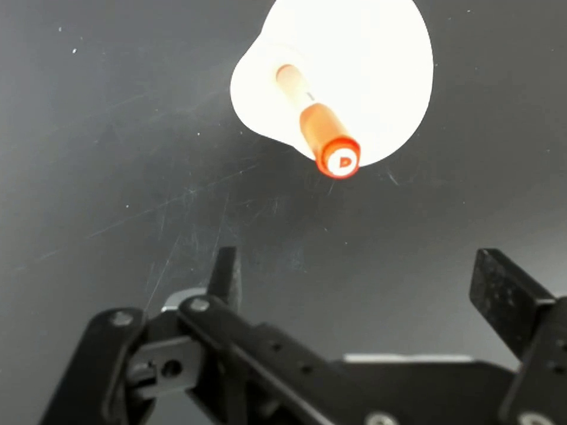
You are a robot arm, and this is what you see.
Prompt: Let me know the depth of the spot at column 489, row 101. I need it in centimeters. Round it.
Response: approximately 37 centimeters

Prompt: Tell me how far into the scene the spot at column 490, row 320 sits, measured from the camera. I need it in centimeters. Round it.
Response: approximately 15 centimeters

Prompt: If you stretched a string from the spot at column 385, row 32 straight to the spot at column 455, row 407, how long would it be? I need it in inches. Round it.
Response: approximately 7 inches

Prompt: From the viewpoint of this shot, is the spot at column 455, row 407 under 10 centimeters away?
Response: yes

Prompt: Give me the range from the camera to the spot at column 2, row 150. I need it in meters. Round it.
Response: approximately 0.25 meters

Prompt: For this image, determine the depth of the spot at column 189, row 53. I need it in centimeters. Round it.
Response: approximately 27 centimeters

